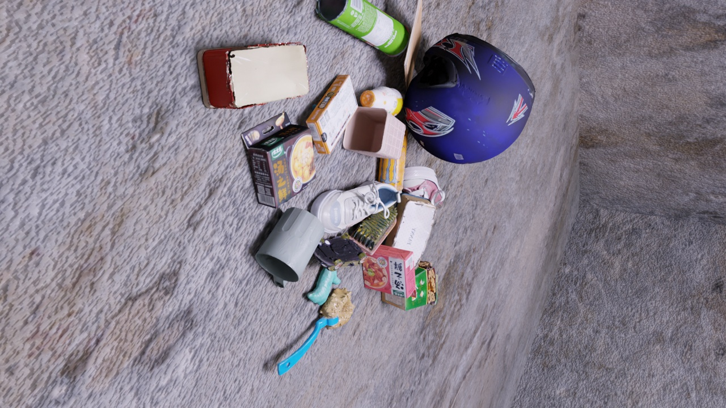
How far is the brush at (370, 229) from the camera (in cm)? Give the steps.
Opposite edges: (356, 243), (395, 206)
Actual span across the view ≈ 11.9 cm
Span in pixels = √((395 − 356)² + (243 − 206)²) = 54 px
Focal length ≈ 520 px
Depth = focal length × actual span ÷ span in pixels = 520 × 11.9 ÷ 54 = 114.6 cm
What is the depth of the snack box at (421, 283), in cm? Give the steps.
Opposite edges: (381, 294), (437, 294)
Actual span across the view ≈ 14.0 cm
Span in pixels = 437 − 381 = 56 px
Depth = focal length × actual span ÷ span in pixels = 520 × 14.0 ÷ 56 = 130.0 cm
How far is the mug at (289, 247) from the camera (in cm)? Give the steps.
Opposite edges: (317, 218), (273, 281)
Actual span across the view ≈ 13.4 cm
Span in pixels = √((317 − 273)² + (281 − 218)²) = 77 px
Depth = focal length × actual span ÷ span in pixels = 520 × 13.4 ÷ 77 = 90.5 cm
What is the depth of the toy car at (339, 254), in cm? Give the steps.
Opposite edges: (315, 257), (359, 246)
Actual span across the view ≈ 9.1 cm
Span in pixels = √((359 − 315)² + (257 − 246)²) = 45 px
Depth = focal length × actual span ÷ span in pixels = 520 × 9.1 ÷ 45 = 105.2 cm
